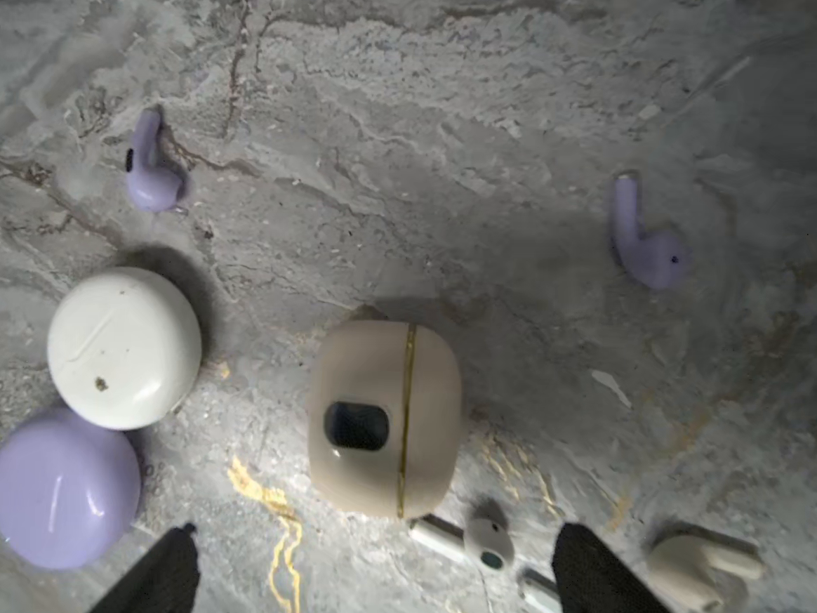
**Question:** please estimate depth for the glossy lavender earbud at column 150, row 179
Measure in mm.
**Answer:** about 155 millimeters

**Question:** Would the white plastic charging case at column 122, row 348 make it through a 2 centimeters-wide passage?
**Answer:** no

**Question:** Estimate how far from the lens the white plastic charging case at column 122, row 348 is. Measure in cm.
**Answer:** about 14.8 centimeters

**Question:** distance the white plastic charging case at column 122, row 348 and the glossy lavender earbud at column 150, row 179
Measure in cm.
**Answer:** about 5.2 centimeters

